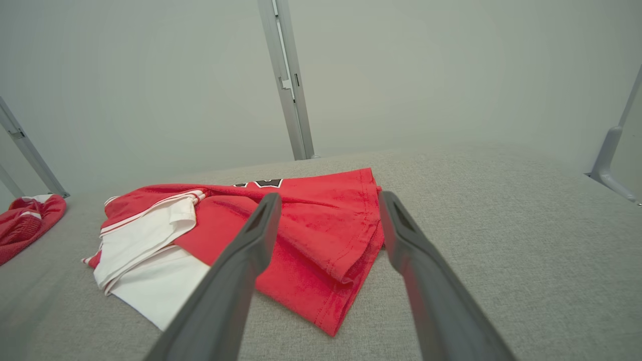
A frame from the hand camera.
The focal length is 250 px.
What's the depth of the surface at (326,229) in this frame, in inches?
Roughly 10.3 inches.

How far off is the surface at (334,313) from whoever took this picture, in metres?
Roughly 0.204 metres.

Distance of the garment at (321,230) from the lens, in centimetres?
Roughly 25.9 centimetres.

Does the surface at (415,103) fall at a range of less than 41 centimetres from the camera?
No.

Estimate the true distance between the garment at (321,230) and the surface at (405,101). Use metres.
Roughly 0.610 metres.

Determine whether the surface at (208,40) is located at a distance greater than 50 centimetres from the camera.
Yes.

